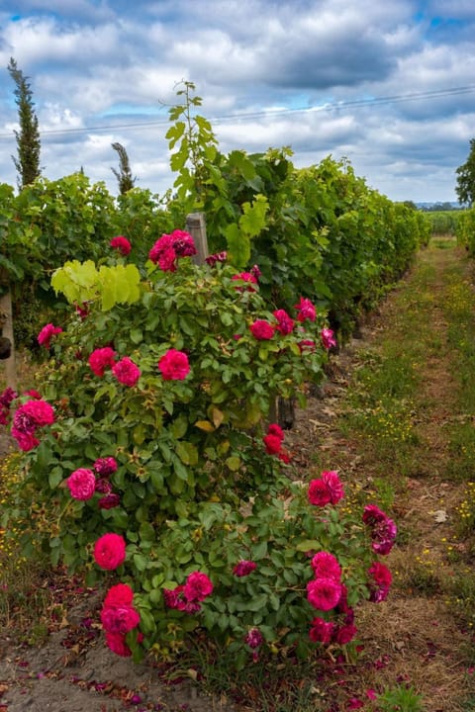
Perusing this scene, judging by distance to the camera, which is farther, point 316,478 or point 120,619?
point 316,478

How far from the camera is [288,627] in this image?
2754mm

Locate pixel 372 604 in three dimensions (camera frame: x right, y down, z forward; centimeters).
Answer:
(73, 135, 353)

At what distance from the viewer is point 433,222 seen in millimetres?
59969

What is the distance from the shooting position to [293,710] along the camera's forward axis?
2.65 meters

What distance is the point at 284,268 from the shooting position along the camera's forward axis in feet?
16.1

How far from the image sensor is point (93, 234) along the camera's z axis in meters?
7.15

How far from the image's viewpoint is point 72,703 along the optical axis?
2.75 metres

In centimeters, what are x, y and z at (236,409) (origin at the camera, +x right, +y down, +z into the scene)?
(-1, 26, 310)

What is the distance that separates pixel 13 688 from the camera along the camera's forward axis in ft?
9.50

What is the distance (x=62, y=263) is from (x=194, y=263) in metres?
3.30

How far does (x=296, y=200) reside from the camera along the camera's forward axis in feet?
19.8

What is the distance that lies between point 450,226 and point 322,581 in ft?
200

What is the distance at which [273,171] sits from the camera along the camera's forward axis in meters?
4.91

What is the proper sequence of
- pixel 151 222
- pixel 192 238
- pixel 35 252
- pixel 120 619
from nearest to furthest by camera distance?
pixel 120 619 < pixel 192 238 < pixel 35 252 < pixel 151 222

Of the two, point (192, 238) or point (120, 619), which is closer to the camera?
point (120, 619)

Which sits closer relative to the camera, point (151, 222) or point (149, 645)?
point (149, 645)

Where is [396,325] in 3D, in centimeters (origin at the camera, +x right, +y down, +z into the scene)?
(295, -56, 1209)

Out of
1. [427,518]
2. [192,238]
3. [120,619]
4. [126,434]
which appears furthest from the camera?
[427,518]

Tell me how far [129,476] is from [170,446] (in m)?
0.22

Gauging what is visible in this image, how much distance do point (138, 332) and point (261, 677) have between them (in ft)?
5.17

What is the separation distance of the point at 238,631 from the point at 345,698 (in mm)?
633

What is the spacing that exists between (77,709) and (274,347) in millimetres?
1743
